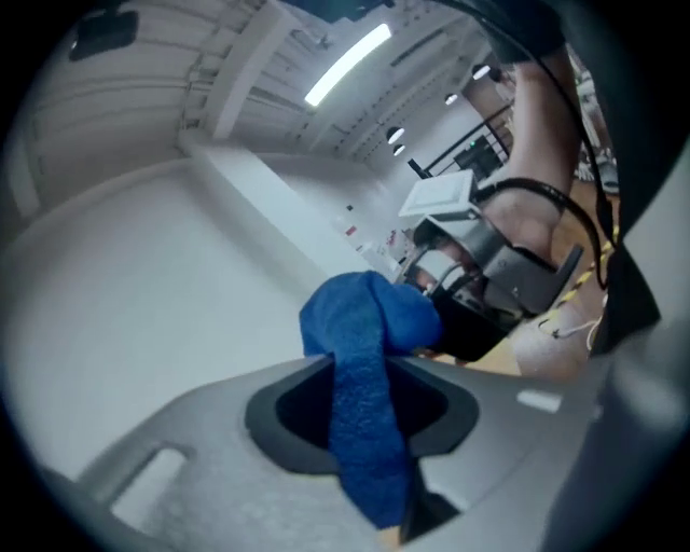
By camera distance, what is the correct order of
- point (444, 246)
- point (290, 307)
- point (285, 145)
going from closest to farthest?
point (444, 246)
point (290, 307)
point (285, 145)

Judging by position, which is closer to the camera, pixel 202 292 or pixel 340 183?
pixel 202 292

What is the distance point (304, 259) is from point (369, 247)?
2.535ft

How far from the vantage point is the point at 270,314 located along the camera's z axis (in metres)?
0.913

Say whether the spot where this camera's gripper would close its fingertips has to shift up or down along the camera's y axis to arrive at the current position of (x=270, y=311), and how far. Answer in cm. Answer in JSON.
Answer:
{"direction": "down", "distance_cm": 17.9}

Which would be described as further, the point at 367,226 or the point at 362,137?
the point at 362,137

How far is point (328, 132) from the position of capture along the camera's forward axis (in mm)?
2729

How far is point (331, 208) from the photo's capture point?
2123mm

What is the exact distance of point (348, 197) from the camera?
2.716 meters

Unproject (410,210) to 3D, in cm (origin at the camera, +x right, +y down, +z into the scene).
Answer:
(5.4, -5.7, 13.7)

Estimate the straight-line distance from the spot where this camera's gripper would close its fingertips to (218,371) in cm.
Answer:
89.2

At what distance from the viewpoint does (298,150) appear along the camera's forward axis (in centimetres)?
220.1

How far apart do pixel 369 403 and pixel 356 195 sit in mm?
3381

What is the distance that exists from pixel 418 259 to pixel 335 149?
4.701m

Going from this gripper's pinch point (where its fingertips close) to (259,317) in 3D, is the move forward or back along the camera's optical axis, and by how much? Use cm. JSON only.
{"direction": "forward", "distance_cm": 74.8}

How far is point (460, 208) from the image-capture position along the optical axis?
101 mm

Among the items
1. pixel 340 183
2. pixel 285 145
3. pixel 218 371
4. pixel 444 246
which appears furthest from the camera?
pixel 340 183

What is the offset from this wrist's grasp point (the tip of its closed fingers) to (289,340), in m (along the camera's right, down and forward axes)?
(-0.381, 0.356, 0.804)

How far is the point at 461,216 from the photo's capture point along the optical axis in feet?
0.336

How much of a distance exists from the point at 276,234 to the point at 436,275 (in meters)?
1.082

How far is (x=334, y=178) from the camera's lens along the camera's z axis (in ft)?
9.185

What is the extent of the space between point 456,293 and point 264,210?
3.843ft

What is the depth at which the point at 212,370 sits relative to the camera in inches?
21.99

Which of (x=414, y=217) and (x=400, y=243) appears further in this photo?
(x=400, y=243)

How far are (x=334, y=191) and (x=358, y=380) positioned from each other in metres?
2.790

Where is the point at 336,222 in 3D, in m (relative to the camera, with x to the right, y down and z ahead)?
(-0.141, -0.531, 1.638)

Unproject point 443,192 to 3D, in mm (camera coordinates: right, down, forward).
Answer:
(81, -71, 121)
